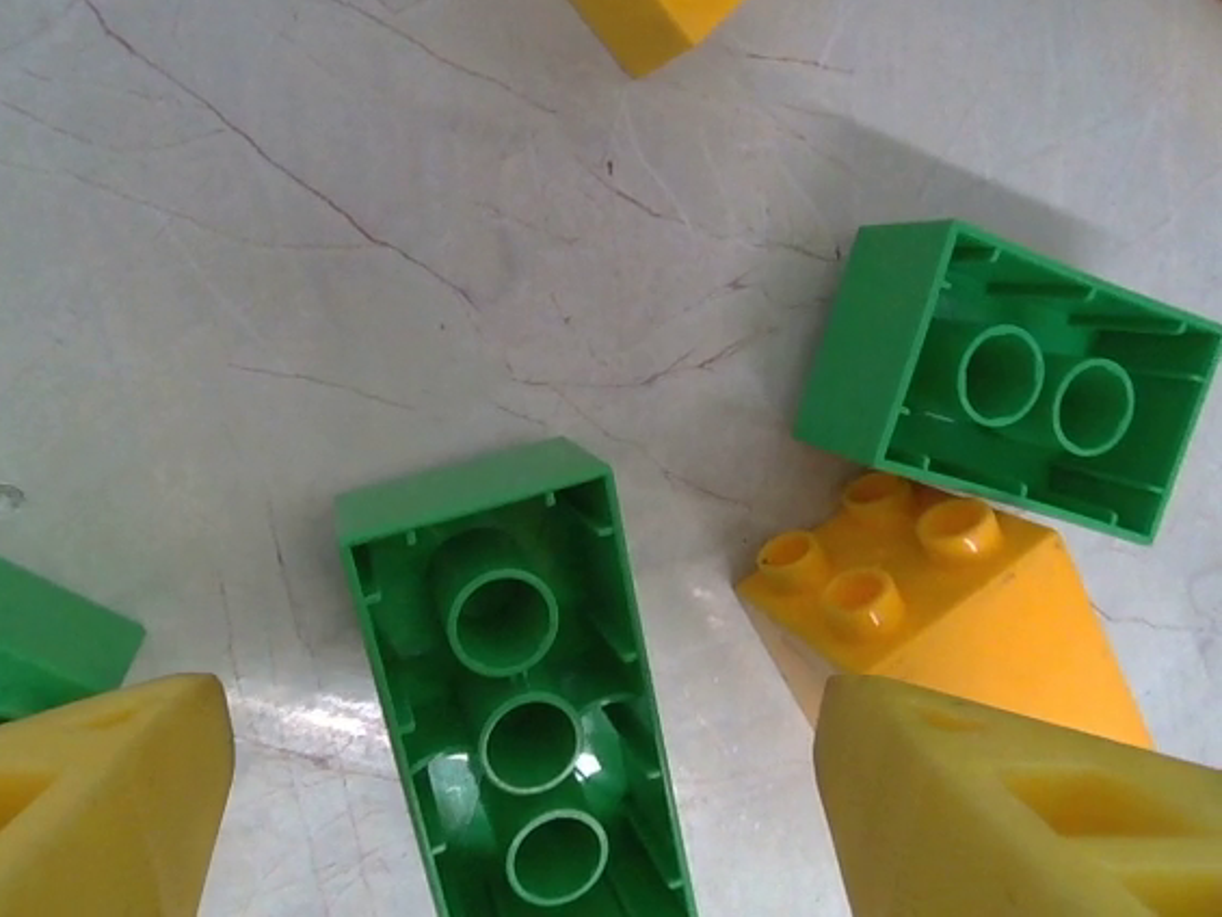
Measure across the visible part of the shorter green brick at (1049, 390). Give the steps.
Real size ≈ 5.1 cm
Opposite edges: (831, 317), (1190, 437)
Size in the image = √((1190 - 831)² + (437 - 317)²) = 379 px
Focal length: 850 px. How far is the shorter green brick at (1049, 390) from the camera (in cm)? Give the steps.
Depth = focal length × real size / size in the image = 850 × 5.1 / 379 = 11.4 cm
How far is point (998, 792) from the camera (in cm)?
6.5
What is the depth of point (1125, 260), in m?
0.137
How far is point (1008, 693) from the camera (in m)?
0.104
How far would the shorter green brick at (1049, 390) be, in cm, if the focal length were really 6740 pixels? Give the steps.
Depth = focal length × real size / size in the image = 6740 × 5.1 / 379 = 90.7 cm
